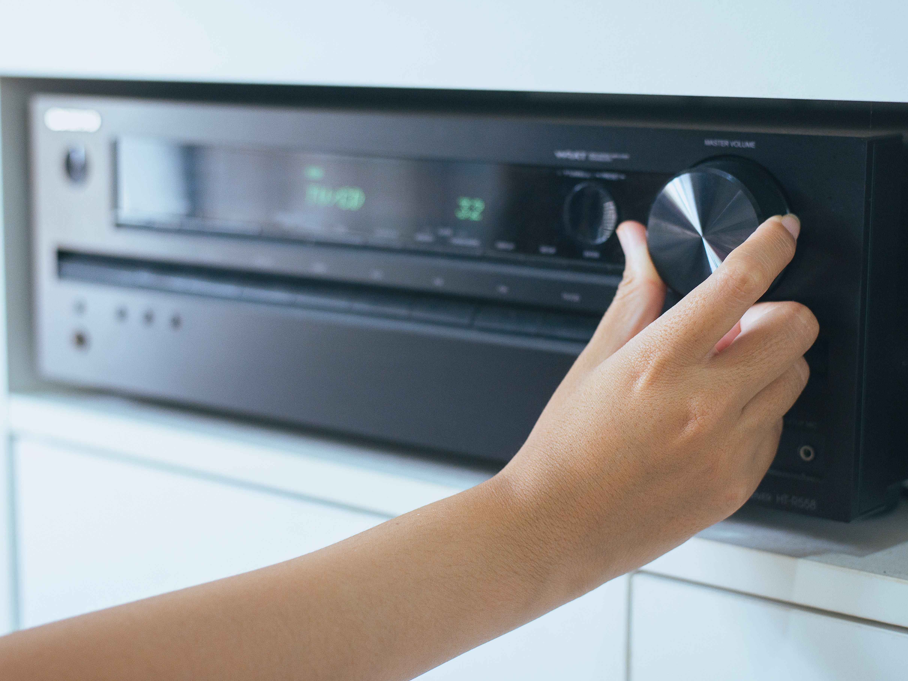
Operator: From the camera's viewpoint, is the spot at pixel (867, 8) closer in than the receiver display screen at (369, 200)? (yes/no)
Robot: Yes.
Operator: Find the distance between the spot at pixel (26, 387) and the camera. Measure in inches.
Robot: 30.0 in.
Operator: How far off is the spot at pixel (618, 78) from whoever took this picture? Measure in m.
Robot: 0.557 m.
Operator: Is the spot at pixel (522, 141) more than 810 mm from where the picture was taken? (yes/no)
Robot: No.
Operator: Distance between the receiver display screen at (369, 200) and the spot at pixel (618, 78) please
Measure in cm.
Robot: 13.8 cm.
